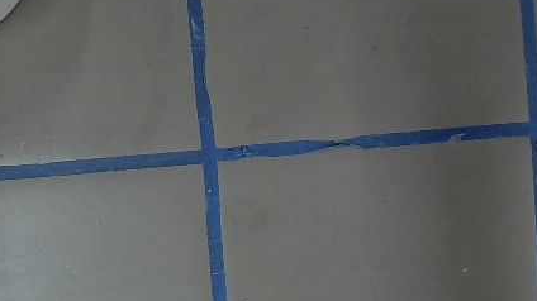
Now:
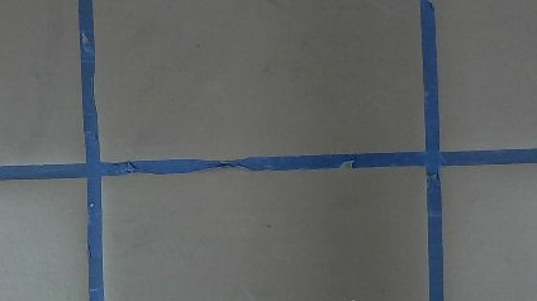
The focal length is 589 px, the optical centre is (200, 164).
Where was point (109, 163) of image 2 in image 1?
[224, 149]
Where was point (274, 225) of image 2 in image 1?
[388, 201]
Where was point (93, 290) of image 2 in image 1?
[214, 274]
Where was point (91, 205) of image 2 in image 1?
[208, 191]
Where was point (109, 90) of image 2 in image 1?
[221, 76]
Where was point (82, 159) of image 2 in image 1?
[198, 146]
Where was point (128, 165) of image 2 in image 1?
[243, 149]
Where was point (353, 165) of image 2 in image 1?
[462, 138]
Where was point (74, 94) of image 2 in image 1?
[186, 82]
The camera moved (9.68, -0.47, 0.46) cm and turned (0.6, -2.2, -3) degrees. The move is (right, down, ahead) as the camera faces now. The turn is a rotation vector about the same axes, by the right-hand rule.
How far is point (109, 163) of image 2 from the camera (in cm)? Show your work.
Same point in image 1: (224, 149)
Lens distortion: small
Without the rotation = (224, 149) rotated by (-0.6, 2.2, 3) degrees = (247, 157)
Disparity in x = 247 - 109 = 138 px
Pixels from centre = 247 - 200 = 47 px
Depth = (focal length * move right - pixels from centre * move ahead) / disparity = (589 * 9.68 - 47 * 0.46) / 138 = (5701.52 - 21.62) / 138 = 5679.9 / 138 = 41.2 cm
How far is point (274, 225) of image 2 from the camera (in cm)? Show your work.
Same point in image 1: (388, 201)
Lens distortion: small
Without the rotation = (388, 201) rotated by (-0.6, 2.2, 3) degrees = (411, 218)
Disparity in x = 411 - 274 = 137 px
Pixels from centre = 411 - 200 = 211 px
Depth = (focal length * move right - pixels from centre * move ahead) / disparity = (589 * 9.68 - 211 * 0.46) / 137 = (5701.52 - 97.06) / 137 = 5604.46 / 137 = 40.9 cm
